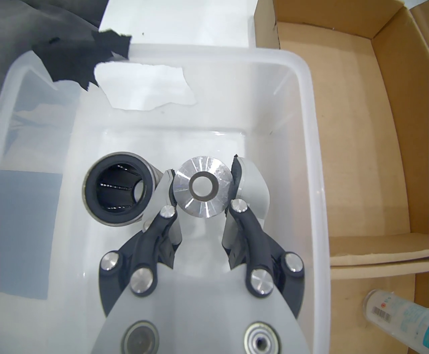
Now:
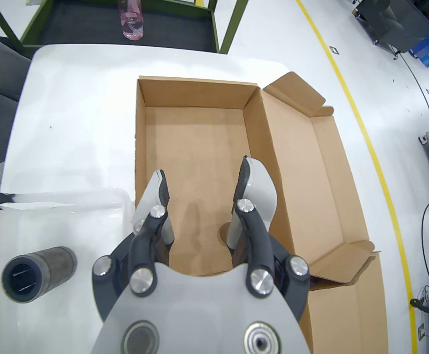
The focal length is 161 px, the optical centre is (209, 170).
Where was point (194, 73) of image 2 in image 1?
out of view
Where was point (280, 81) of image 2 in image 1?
[428, 7]
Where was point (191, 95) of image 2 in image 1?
[323, 4]
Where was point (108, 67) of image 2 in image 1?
out of view
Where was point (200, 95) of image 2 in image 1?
[333, 5]
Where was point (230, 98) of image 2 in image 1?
[366, 17]
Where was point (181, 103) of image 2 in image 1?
[303, 17]
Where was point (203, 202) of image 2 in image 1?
[334, 144]
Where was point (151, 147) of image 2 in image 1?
hidden
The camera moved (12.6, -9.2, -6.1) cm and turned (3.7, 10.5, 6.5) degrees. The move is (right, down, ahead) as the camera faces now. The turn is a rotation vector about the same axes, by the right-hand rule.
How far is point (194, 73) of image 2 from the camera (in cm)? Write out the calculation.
In image 1: out of view, so can't triangulate
Estimated depth: about 35.6 cm
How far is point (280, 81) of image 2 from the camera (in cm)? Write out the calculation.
In image 1: (428, 7)
Lens distortion: too large to triangulate
Estimated depth: about 28.6 cm
